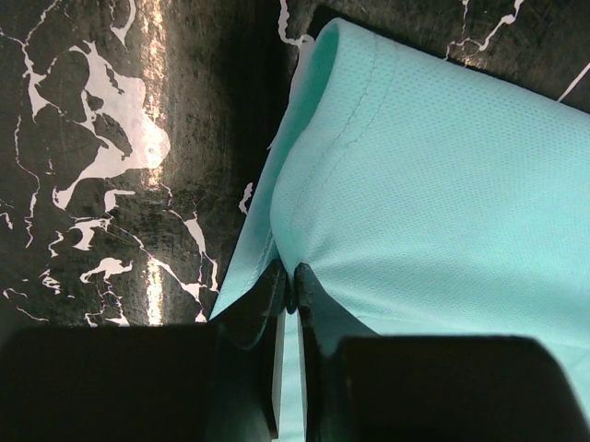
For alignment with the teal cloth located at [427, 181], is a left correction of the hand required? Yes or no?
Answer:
No
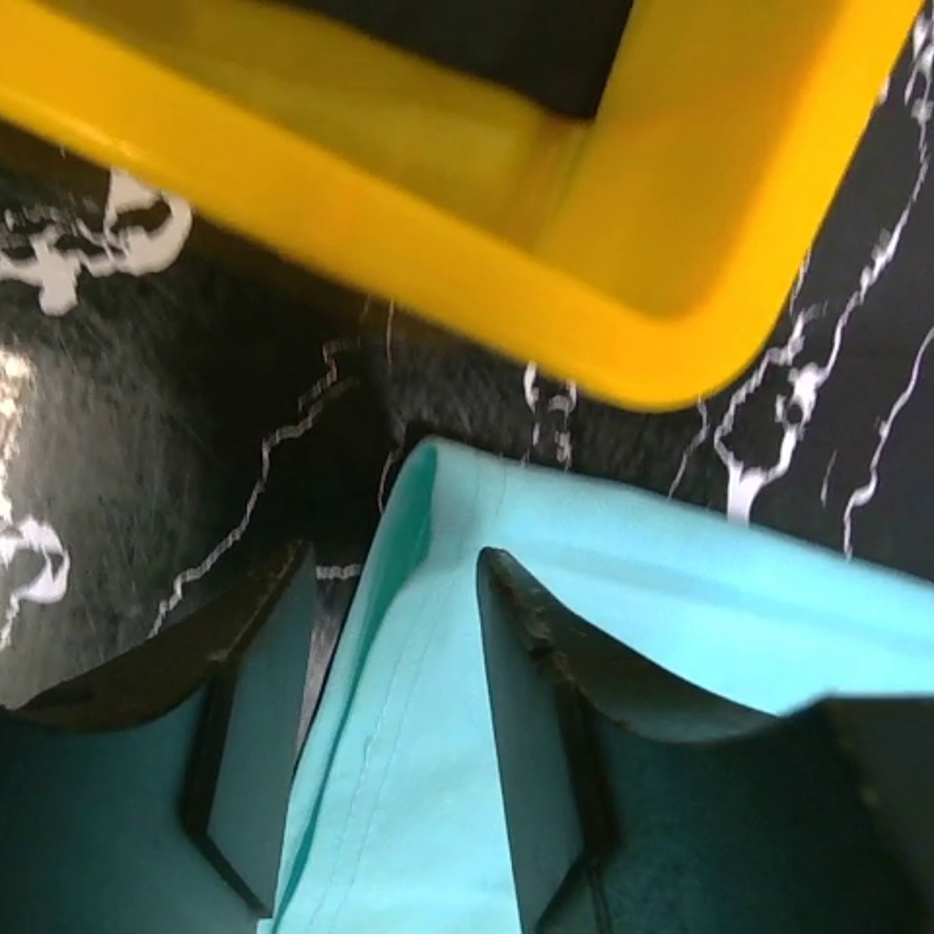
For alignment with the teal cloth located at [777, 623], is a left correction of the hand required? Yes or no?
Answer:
No
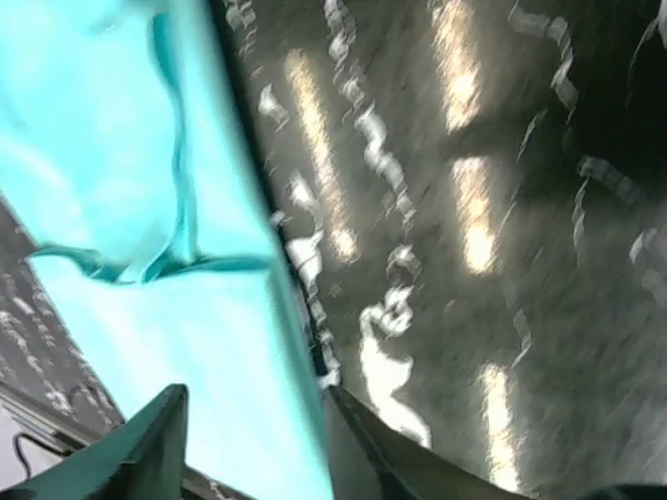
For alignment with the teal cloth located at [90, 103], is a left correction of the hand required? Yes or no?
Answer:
Yes
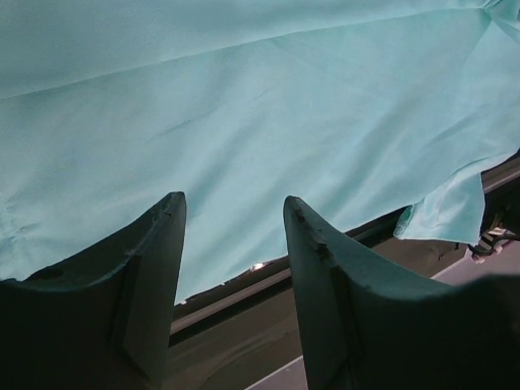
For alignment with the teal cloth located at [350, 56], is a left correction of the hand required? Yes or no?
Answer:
No
